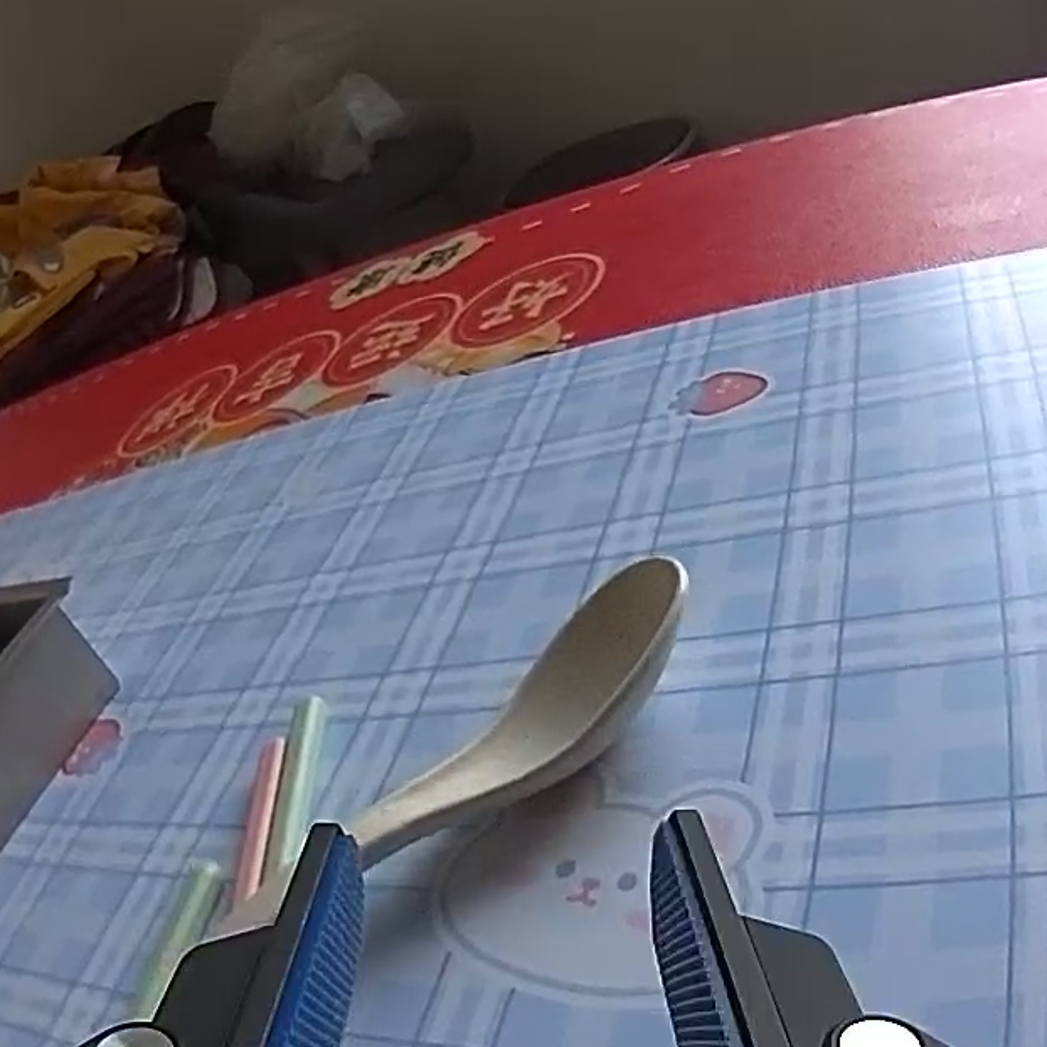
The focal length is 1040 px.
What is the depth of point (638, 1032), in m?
0.160
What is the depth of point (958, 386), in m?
0.256
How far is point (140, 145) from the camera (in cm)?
109.5
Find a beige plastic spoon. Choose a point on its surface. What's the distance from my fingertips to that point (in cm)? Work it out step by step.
Where the fingertips would meet: at (505, 896), depth ≈ 12.9 cm
Beige plastic spoon: at (584, 685), depth ≈ 21.0 cm
Ahead = object depth - fingertip depth = 21.0 - 12.9 = 8.1 cm
Right of the fingertips ≈ 1.7 cm
Down from the fingertips ≈ -2.1 cm
Distance = √(ahead² + right² + down²) = √(8.1² + 1.7² + (-2.1)²) = 8.5 cm
